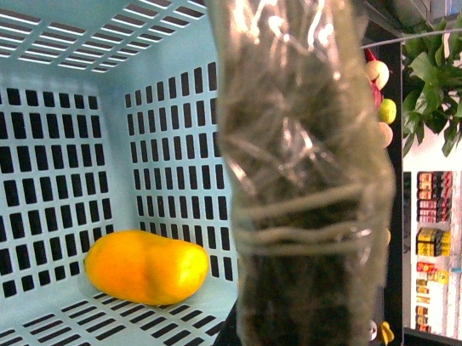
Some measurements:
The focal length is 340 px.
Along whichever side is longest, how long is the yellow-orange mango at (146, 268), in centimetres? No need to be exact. 11 cm
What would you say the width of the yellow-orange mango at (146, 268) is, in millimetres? 63 mm
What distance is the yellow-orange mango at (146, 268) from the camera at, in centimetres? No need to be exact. 30 cm
